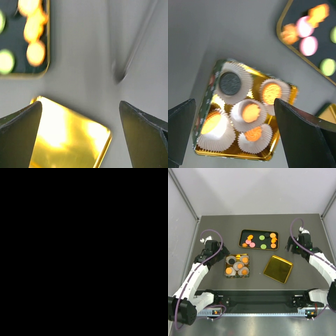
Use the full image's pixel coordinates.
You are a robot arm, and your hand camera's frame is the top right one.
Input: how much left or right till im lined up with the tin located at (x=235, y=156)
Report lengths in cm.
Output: 0.3 centimeters right.
